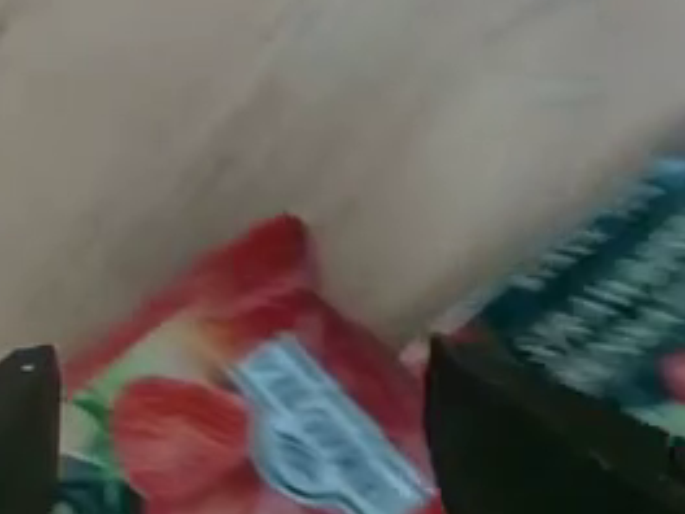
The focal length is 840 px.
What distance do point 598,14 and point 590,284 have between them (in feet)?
0.124

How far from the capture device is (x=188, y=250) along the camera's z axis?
0.399ft

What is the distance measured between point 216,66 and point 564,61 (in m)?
0.049

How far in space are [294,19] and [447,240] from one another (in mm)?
39

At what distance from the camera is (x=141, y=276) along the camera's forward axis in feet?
0.397

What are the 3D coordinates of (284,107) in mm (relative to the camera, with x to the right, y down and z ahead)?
(-9, -21, 121)

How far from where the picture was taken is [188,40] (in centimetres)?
11.8

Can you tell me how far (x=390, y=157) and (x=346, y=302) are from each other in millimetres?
22

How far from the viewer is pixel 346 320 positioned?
0.123 metres

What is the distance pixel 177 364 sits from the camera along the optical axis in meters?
0.117

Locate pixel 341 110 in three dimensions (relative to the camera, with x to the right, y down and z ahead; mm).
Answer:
(-1, -21, 122)

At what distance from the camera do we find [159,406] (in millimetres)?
118

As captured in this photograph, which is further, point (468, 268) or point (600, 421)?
point (468, 268)

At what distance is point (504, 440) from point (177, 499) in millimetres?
51

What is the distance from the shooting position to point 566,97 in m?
0.127

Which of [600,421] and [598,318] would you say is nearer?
[600,421]

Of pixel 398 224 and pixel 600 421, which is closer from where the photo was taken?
pixel 600 421

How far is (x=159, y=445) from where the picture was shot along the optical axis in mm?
118

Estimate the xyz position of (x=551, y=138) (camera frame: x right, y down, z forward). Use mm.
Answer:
(29, -17, 128)

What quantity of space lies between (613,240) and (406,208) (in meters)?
0.029

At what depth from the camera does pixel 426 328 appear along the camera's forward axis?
12.9 cm
